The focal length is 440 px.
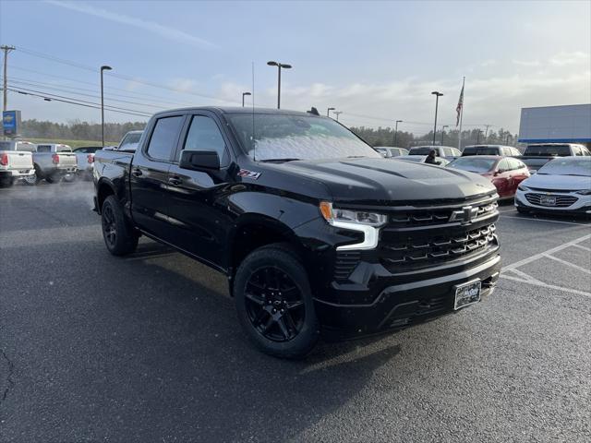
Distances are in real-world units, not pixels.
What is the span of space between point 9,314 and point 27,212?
23.2 ft

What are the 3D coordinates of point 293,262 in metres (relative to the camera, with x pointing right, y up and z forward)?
(-0.02, -0.28, 2.98)

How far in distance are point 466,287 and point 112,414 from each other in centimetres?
242

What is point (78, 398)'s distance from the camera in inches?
108

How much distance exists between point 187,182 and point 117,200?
2.18m

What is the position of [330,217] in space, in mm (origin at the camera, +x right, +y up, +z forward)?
(219, 26, 2789)

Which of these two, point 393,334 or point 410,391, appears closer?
point 410,391

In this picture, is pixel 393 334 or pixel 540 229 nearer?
pixel 393 334

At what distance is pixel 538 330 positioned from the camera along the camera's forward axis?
151 inches

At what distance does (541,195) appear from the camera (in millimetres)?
10242

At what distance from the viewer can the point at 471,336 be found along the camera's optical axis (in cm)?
370

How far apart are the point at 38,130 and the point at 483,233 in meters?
91.9

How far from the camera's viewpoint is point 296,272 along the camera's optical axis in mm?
2951

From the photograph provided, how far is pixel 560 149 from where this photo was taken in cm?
1816

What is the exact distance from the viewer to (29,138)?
2500 inches

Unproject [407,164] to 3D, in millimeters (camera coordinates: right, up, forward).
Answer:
(955, 484, 3748)

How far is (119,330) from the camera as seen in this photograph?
3.71 metres

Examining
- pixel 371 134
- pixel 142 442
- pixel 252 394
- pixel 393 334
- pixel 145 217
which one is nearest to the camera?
pixel 142 442

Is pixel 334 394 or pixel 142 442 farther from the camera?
pixel 334 394

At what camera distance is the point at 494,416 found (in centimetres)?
261

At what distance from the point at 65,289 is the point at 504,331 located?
4.39m

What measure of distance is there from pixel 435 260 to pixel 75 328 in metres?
2.99

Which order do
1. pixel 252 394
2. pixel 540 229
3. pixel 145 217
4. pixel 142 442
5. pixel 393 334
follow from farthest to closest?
pixel 540 229 > pixel 145 217 > pixel 393 334 > pixel 252 394 > pixel 142 442
